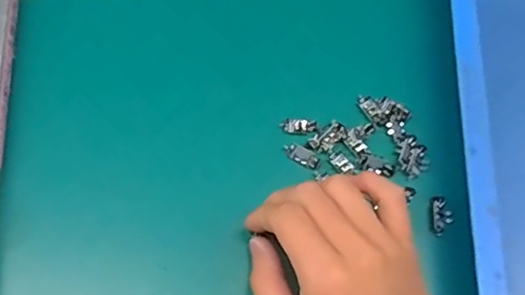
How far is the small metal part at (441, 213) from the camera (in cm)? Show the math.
Edge pixels: (438, 196), (441, 235)
Physical span: about 2.6 cm
Span in pixels = sqrt((441 - 438)^2 + (235 - 196)^2) = 39 px
Focal length: about 540 px
Distance = focal length * physical span / span in pixels = 540 * 2.6 / 39 = 36.0 cm
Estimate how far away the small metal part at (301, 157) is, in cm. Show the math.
Edge pixels: (284, 146), (319, 165)
Physical span: about 2.7 cm
Span in pixels = sqrt((319 - 284)^2 + (165 - 146)^2) = 40 px
Distance = focal length * physical span / span in pixels = 540 * 2.7 / 40 = 36.5 cm
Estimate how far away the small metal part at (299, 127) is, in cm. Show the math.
Edge pixels: (280, 126), (318, 126)
Physical span: about 2.7 cm
Span in pixels = 318 - 280 = 38 px
Distance = focal length * physical span / span in pixels = 540 * 2.7 / 38 = 38.4 cm
